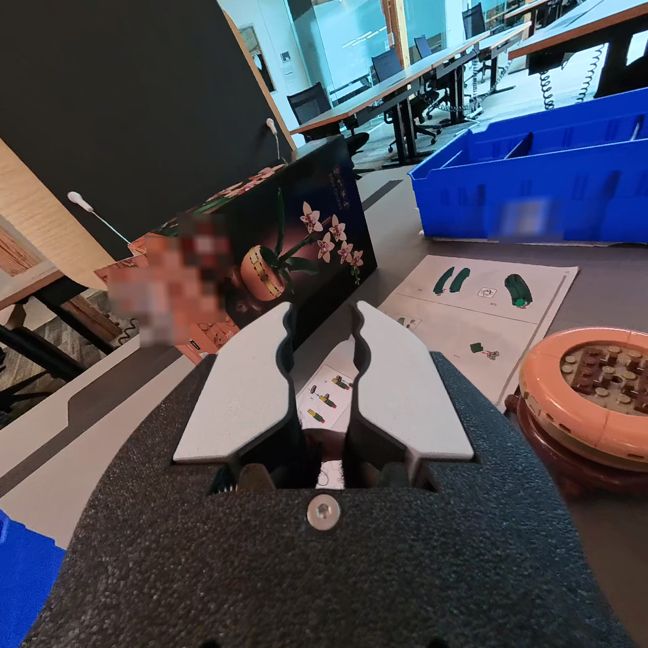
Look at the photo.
In camera coordinates, point x=243, y=62 has a depth of 14.1 in.
Judging by eye, the set box at x=308, y=245 is 12.9 in from the camera.
Measured point to point, the worktop at x=603, y=304 and point x=361, y=151 are 193.3 in apart.
A straight line from the round orange pot at x=592, y=396 to the set box at x=308, y=245 would be 10.9 in long.
